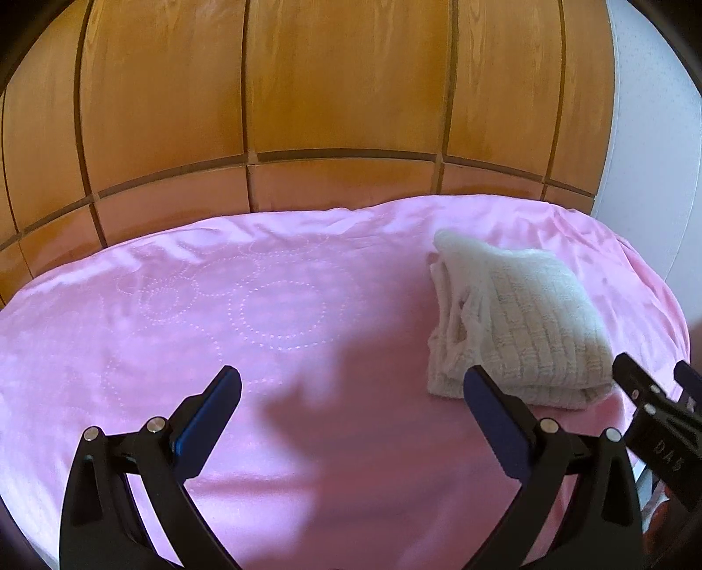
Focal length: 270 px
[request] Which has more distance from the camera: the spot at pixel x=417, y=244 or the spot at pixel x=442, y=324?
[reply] the spot at pixel x=417, y=244
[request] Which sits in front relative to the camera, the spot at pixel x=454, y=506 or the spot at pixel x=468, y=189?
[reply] the spot at pixel x=454, y=506
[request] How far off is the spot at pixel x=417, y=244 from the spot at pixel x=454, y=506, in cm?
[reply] ~36.4 centimetres
